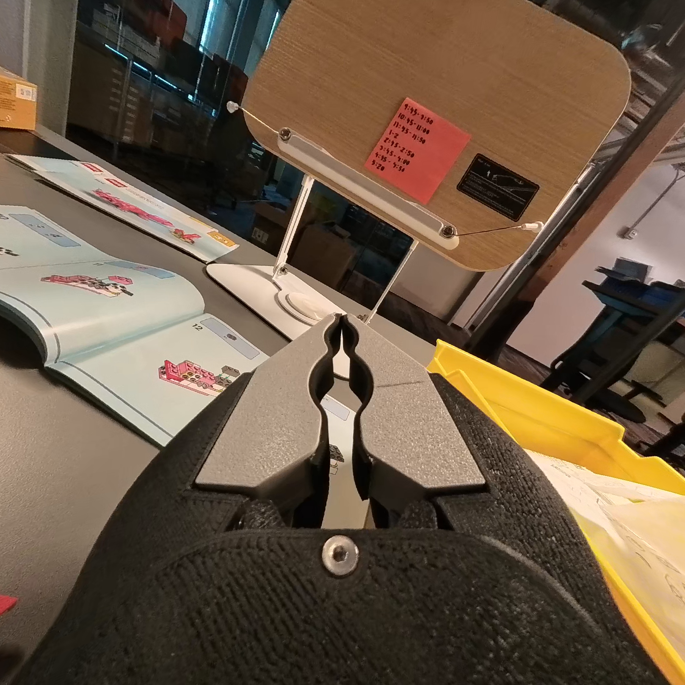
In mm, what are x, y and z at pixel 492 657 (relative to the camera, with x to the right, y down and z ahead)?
(20, 41, 40)

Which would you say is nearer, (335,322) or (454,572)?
(454,572)

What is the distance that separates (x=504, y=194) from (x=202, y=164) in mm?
4520

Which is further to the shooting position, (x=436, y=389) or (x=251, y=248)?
(x=251, y=248)

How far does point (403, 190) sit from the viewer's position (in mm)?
315

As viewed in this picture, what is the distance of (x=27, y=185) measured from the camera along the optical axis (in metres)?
0.317

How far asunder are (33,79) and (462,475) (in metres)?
3.869

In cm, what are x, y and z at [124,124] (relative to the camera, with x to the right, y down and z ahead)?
(-209.7, -210.8, 295.6)

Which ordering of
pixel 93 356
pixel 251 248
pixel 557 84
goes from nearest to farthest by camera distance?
pixel 93 356
pixel 557 84
pixel 251 248

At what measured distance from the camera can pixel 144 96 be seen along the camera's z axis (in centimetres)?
302.4

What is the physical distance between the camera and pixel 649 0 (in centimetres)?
212.9

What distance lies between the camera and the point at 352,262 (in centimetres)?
308.0

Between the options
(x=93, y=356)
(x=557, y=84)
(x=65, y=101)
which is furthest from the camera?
(x=65, y=101)

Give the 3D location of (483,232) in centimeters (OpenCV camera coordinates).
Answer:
(13.6, -10.6, 29.3)

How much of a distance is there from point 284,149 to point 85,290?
0.230 meters

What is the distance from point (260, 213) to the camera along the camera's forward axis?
2849mm

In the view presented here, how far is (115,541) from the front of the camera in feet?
0.183

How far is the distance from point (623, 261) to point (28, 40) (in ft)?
14.333

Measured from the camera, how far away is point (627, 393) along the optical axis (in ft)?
7.745

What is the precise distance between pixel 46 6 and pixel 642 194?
6146mm

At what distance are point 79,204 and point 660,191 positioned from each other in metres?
5.768

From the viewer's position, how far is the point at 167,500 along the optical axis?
62mm

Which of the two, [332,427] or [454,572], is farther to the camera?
[332,427]
